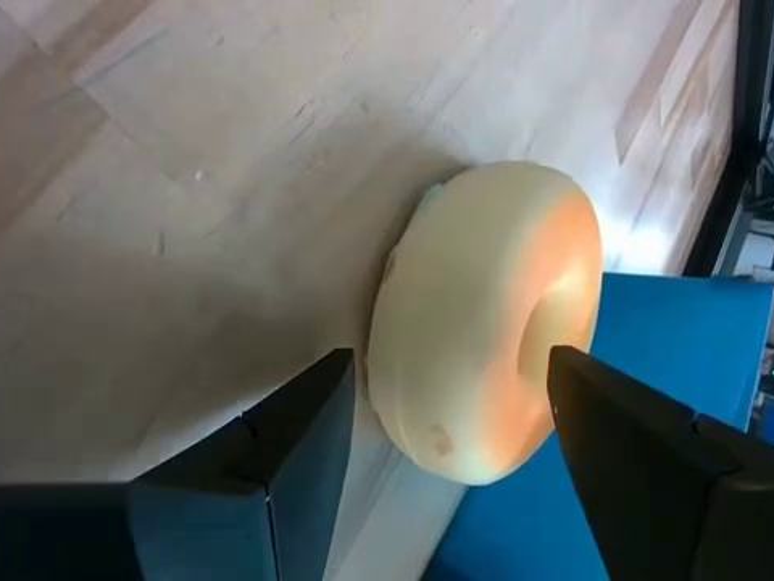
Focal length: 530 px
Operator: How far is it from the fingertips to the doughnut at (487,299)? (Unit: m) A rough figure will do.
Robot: 0.02 metres
